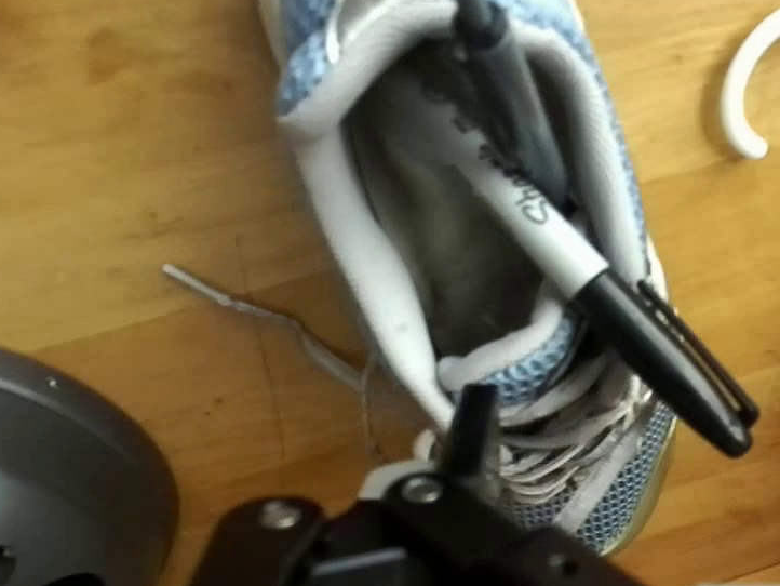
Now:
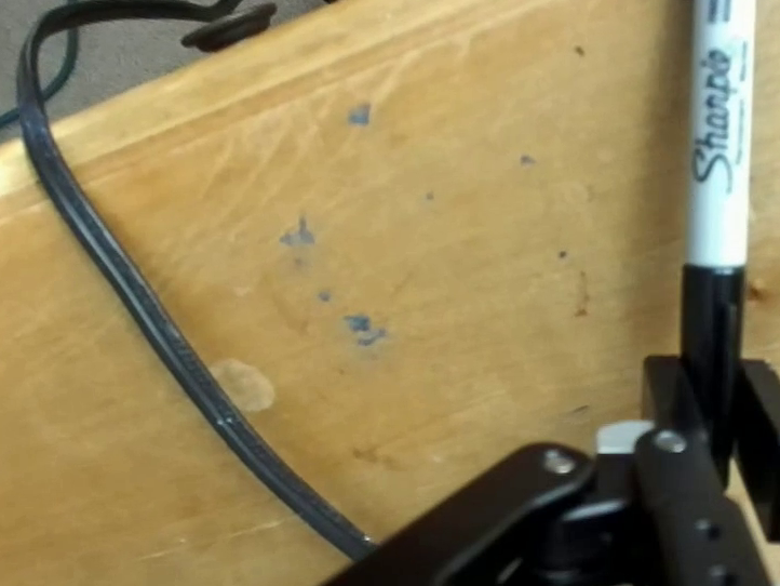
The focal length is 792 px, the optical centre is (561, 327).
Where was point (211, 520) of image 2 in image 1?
out of view
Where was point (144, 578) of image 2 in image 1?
out of view
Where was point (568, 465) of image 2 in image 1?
on the gripper
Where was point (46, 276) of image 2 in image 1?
out of view
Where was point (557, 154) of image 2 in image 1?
out of view
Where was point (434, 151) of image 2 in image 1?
out of view
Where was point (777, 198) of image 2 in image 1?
out of view
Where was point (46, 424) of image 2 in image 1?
out of view
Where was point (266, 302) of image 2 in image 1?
out of view
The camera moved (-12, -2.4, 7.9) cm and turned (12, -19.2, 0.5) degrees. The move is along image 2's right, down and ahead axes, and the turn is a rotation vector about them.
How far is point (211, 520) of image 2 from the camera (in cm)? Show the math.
In image 1: out of view, so can't triangulate
Depth ~ 21.4 cm
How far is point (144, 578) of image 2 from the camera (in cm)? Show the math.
In image 1: out of view, so can't triangulate
Depth ~ 22.4 cm
